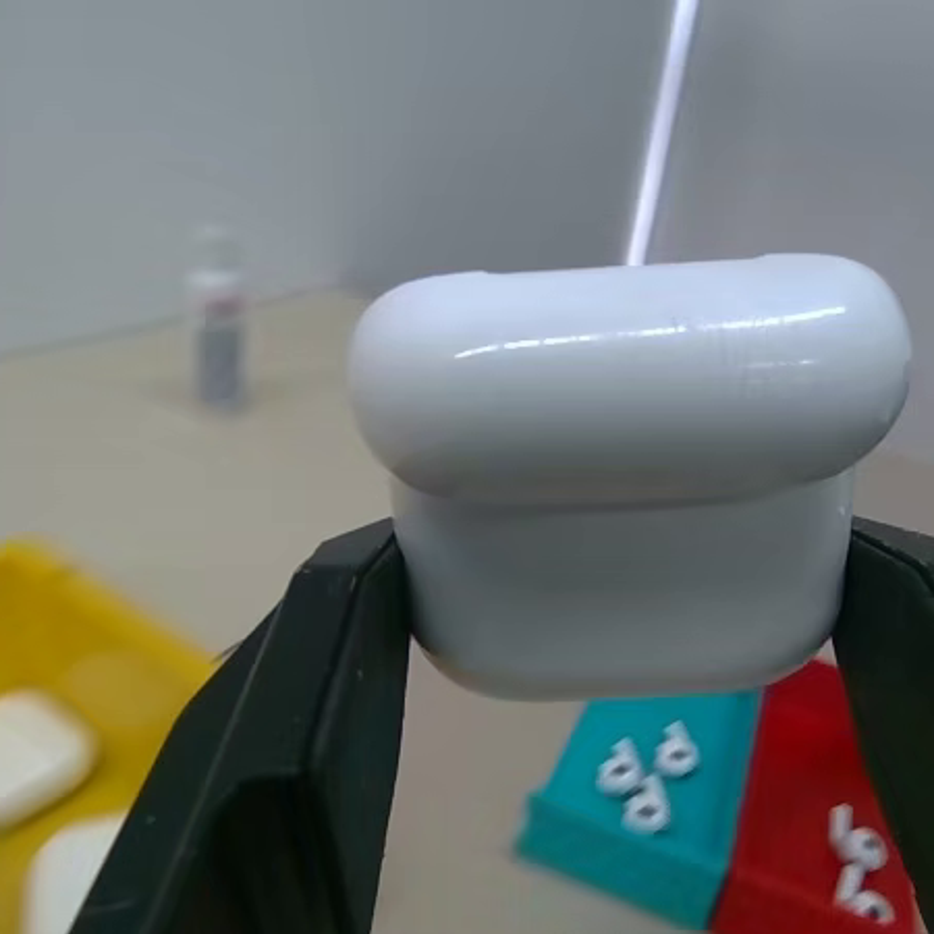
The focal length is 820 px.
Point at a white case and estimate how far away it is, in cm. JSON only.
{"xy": [632, 468], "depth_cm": 7.5}
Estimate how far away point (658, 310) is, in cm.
7.4
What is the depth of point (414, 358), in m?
0.074
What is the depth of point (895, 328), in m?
0.075
